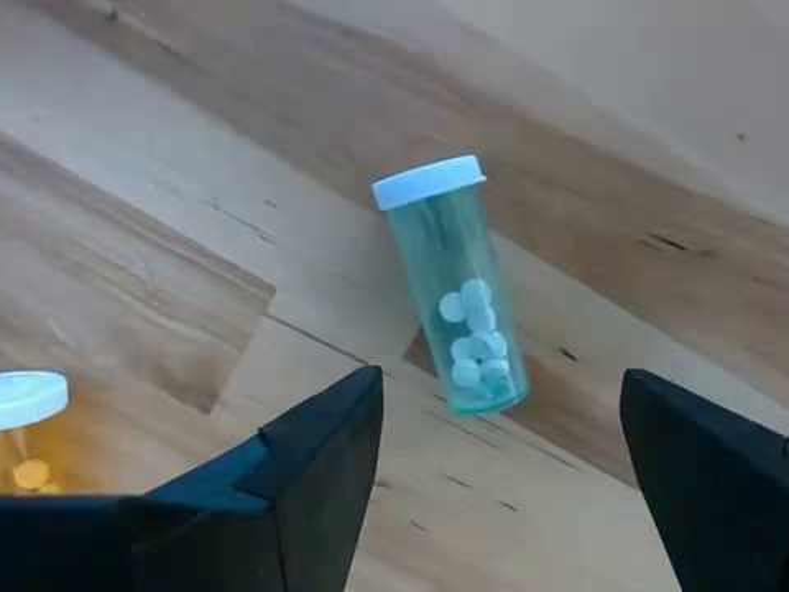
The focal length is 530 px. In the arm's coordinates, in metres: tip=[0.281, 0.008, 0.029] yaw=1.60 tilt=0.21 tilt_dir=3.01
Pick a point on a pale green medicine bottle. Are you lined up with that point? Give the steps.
Pale green medicine bottle: pixel (459, 295)
Spot straight below the gripper: (497, 353)
Gap right in the picture ≈ -0.011 m
Gap up in the picture ≈ 0.015 m
Picture right, in the arm's axes = (cos(yaw), sin(yaw)) = (cos(1.60), sin(1.60)) = (-0.029, 1.000)
Picture up, in the arm's axes = (-sin(yaw), cos(yaw)) = (-1.000, -0.029)
Move = gap right × picture right + gap up × picture up = -0.011 × (-0.029, 1.000) + 0.015 × (-1.000, -0.029) = (-0.015, -0.011) m
Target = tip + move = (0.281, 0.008) + (-0.015, -0.011) = (0.266, -0.003) m
Length of the move = √((-0.015)² + (-0.011)²) = 0.019 m
Lined up (within 0.02 m)? 0.019 < 0.02, so yes
